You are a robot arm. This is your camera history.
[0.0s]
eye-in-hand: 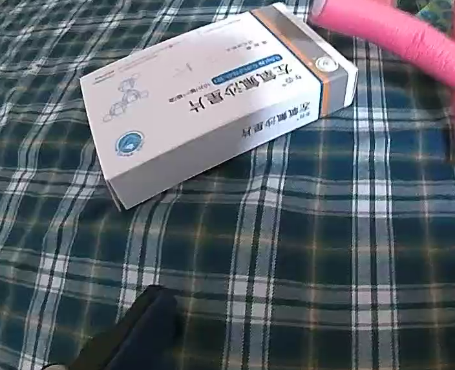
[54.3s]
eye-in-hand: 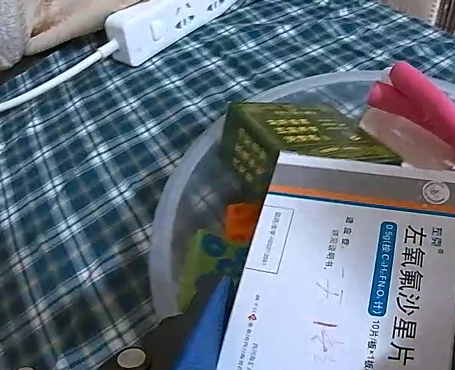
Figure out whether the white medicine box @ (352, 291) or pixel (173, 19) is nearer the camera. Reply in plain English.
The white medicine box @ (352, 291) is nearer the lens.
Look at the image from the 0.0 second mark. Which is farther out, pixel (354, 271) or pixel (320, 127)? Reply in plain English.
Farther: pixel (320, 127)
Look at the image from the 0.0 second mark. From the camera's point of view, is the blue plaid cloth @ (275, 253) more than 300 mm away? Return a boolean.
false
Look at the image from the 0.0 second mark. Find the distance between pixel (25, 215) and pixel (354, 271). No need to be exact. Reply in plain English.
That's roughly 133 mm.
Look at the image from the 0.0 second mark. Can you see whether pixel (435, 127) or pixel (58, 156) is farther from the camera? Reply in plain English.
Pixel (58, 156).
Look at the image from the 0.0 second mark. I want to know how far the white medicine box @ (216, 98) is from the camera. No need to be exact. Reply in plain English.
Approximately 141 mm.
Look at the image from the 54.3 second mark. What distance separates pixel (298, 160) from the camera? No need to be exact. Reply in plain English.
134 mm or so.
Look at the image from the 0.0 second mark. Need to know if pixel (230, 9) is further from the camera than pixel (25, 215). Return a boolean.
true
